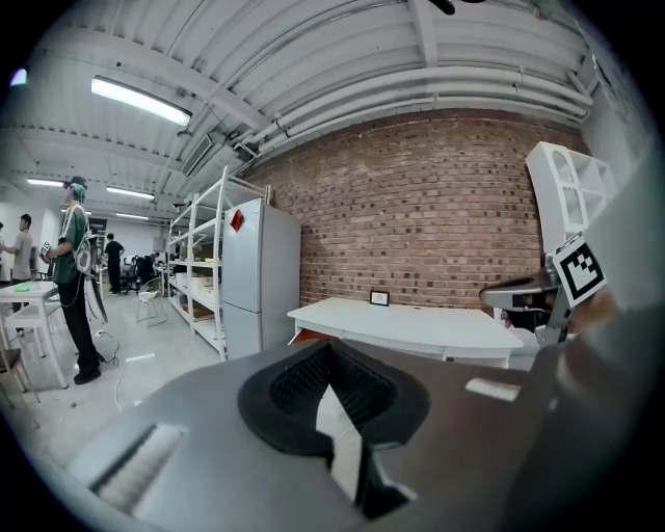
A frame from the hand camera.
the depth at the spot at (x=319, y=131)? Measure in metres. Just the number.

1.546

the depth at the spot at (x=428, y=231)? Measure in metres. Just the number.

1.092

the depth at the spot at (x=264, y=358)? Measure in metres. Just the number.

0.075

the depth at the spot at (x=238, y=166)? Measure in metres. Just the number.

2.105

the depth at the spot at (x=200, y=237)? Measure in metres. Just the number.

1.911

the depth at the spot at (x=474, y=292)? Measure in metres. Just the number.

0.921

